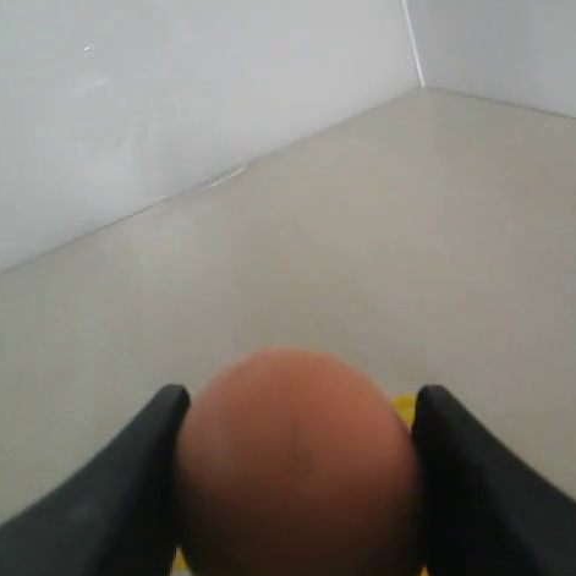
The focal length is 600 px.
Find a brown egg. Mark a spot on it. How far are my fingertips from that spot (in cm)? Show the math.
Where the fingertips would meet: pixel (305, 427), depth ≈ 12.0 cm
Brown egg: pixel (300, 476), depth ≈ 8.8 cm
Forward = object depth - fingertip depth = 8.8 - 12.0 = -3.2 cm
Right of the fingertips ≈ -0.1 cm
Down from the fingertips ≈ -0.1 cm
Total distance = √(forward² + right² + down²) = √((-3.2)² + (-0.1)² + (-0.1)²) = 3.2 cm
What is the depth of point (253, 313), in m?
0.389
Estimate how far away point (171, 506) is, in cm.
10.0
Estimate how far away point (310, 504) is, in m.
0.087
